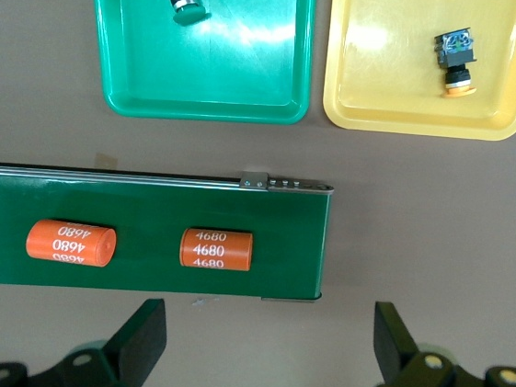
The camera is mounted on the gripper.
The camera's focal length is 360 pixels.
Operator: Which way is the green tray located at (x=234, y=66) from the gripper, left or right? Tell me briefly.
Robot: Hmm, left.
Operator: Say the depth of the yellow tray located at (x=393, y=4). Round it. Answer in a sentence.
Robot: The camera is 17 inches from the yellow tray located at (x=393, y=4).
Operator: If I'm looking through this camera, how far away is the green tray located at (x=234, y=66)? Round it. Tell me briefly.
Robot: 18 inches from the camera.
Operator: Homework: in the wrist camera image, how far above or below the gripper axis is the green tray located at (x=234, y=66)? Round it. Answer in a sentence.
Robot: You need 7 inches up.
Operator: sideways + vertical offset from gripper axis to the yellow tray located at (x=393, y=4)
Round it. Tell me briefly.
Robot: Roughly 5 inches right and 10 inches up.
